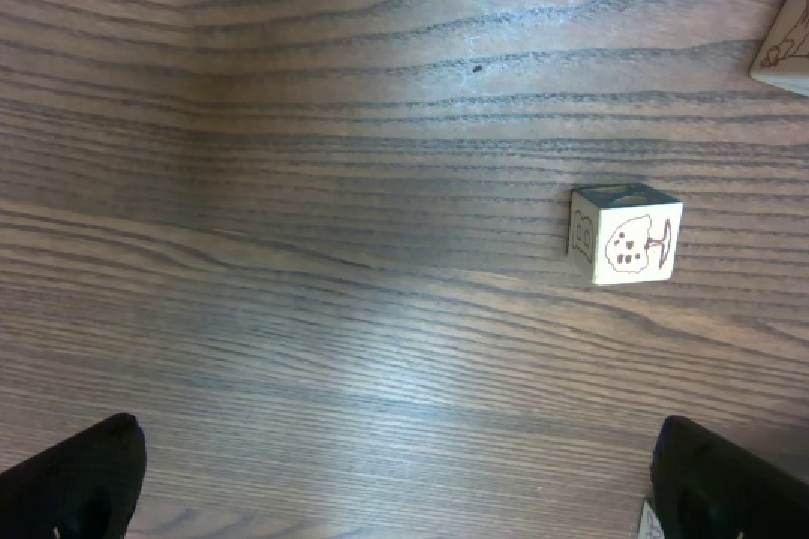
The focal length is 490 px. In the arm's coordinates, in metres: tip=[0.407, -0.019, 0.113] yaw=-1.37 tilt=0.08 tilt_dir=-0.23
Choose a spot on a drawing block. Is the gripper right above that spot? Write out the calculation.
Drawing block: pixel (623, 216)
Where the gripper would land: (381, 244)
Error right in the image ≈ 0.086 m
Error up in the image ≈ 0.021 m
Image right, in the arm's axes = (cos(yaw), sin(yaw)) = (cos(-1.37), sin(-1.37)) = (0.199, -0.980)
Image up, in the arm's axes = (-sin(yaw), cos(yaw)) = (0.980, 0.199)
Move = error right · image right + error up · image up = 0.086 · (0.199, -0.980) + 0.021 · (0.980, 0.199) = (0.038, -0.080) m
Goal = tip + move = (0.407, -0.019) + (0.038, -0.080) = (0.445, -0.099) m
Length of the move = √(0.038² + (-0.080)²) = 0.089 m
Lined up (within 0.02 m)? 0.089 ≥ 0.02, so no
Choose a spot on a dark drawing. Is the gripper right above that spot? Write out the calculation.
Dark drawing: pixel (806, 39)
Where the gripper would land: (381, 244)
Error right in the image ≈ 0.141 m
Error up in the image ≈ 0.081 m
Image right, in the arm's axes = (cos(yaw), sin(yaw)) = (cos(-1.37), sin(-1.37)) = (0.199, -0.980)
Image up, in the arm's axes = (-sin(yaw), cos(yaw)) = (0.980, 0.199)
Move = error right · image right + error up · image up = 0.141 · (0.199, -0.980) + 0.081 · (0.980, 0.199) = (0.107, -0.122) m
Goal = tip + move = (0.407, -0.019) + (0.107, -0.122) = (0.514, -0.141) m
Length of the move = √(0.107² + (-0.122)²) = 0.162 m
Lined up (within 0.02 m)? 0.162 ≥ 0.02, so no
